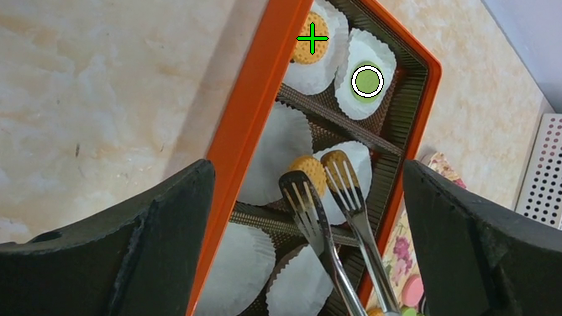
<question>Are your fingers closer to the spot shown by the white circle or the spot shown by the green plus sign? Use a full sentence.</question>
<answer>From the fingertips, the nearer of the spot shown by the white circle and the spot shown by the green plus sign is the spot shown by the green plus sign.</answer>
